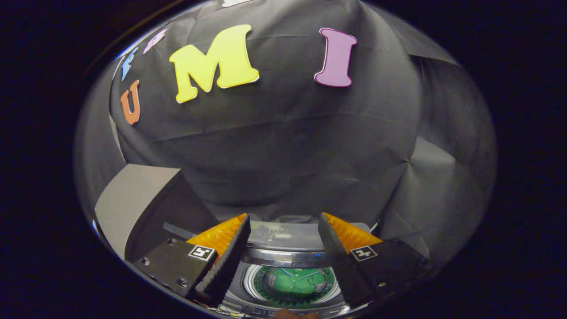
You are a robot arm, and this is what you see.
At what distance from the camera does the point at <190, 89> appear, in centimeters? 37.6cm
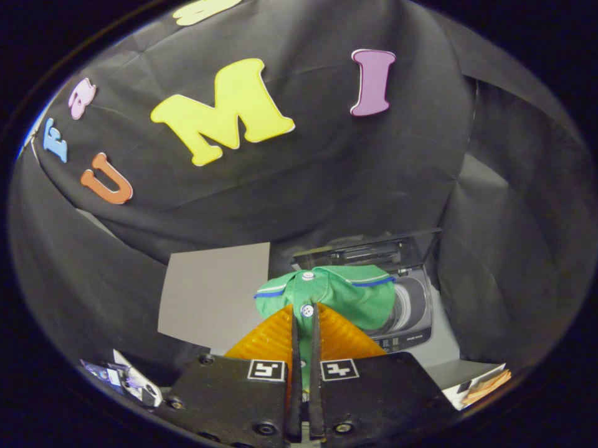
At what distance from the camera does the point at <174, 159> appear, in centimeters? 54.2cm
